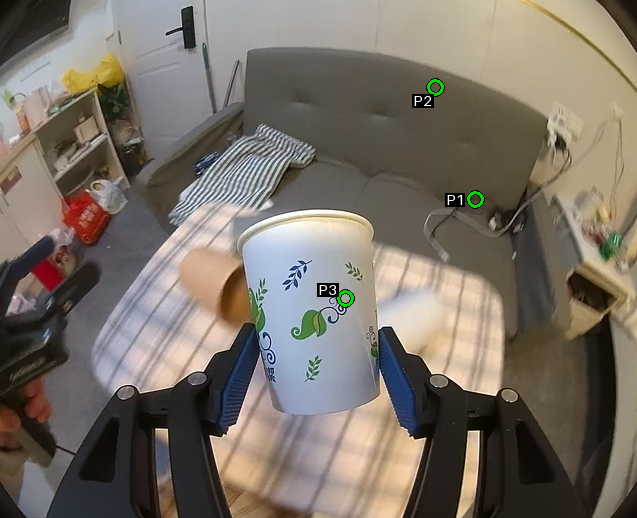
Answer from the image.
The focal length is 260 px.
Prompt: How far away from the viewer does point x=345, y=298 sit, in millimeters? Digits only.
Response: 95

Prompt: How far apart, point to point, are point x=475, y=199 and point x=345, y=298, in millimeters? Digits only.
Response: 909

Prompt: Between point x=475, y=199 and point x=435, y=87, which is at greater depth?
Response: point x=475, y=199

